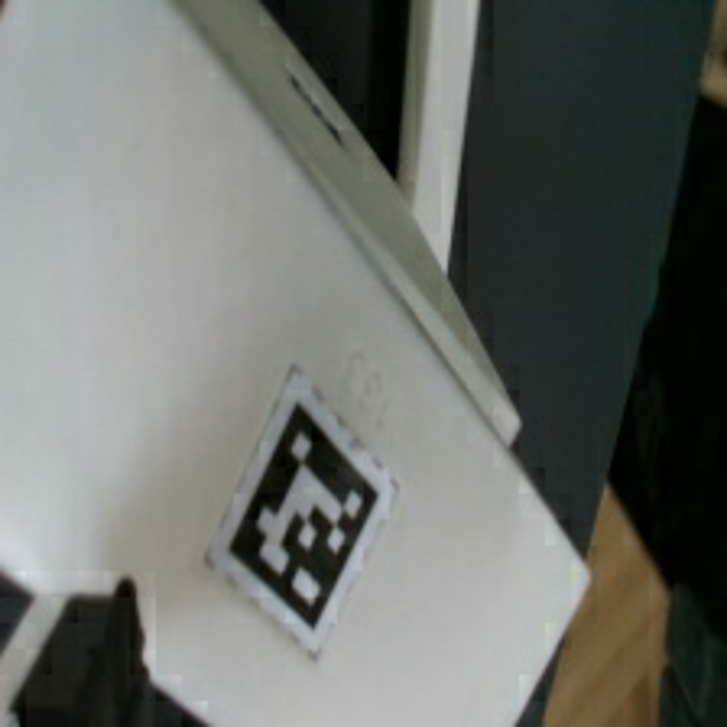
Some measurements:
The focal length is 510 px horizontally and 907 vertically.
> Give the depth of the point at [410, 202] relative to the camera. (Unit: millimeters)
242mm
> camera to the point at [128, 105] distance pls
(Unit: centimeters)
7.1cm
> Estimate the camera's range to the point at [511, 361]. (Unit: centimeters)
30.9cm
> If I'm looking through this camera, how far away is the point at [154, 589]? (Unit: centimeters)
9.0cm
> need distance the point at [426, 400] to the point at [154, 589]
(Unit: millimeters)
52mm
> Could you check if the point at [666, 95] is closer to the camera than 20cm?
no
